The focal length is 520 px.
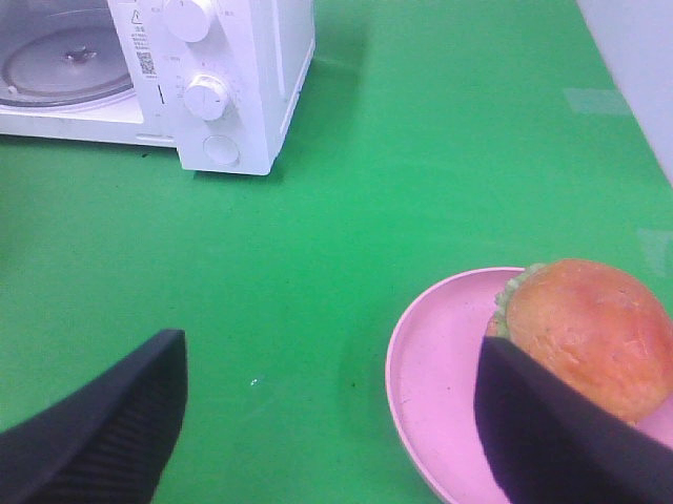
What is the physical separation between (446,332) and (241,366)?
6.40 inches

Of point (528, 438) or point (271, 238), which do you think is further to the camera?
point (271, 238)

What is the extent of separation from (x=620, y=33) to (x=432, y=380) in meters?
0.541

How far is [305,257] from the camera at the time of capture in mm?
479

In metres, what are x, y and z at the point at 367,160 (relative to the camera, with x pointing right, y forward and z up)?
(0.033, 0.570, 0.079)

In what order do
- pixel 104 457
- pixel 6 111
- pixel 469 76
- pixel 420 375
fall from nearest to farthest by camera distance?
pixel 104 457 → pixel 420 375 → pixel 6 111 → pixel 469 76

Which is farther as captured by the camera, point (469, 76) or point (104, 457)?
point (469, 76)

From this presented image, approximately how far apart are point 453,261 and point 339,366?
0.146 meters

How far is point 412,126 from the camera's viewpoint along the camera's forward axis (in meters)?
0.609

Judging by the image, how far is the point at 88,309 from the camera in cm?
44.5

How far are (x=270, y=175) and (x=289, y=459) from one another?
0.294 m

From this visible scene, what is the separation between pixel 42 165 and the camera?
57.5 cm

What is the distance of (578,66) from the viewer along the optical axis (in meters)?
0.690

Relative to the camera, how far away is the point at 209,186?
1.793ft

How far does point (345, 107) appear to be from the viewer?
2.088ft

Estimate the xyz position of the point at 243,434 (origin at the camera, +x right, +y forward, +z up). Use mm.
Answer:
(-66, 371, -141)

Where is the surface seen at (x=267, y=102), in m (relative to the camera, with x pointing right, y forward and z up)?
(-0.065, 0.490, 0.122)

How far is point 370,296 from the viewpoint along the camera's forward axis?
44.9 cm

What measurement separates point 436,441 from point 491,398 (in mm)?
273

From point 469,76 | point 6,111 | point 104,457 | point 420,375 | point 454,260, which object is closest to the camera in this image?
point 104,457

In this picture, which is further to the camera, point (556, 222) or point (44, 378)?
point (556, 222)

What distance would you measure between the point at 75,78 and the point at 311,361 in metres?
0.438

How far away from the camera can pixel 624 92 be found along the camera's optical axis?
0.652m
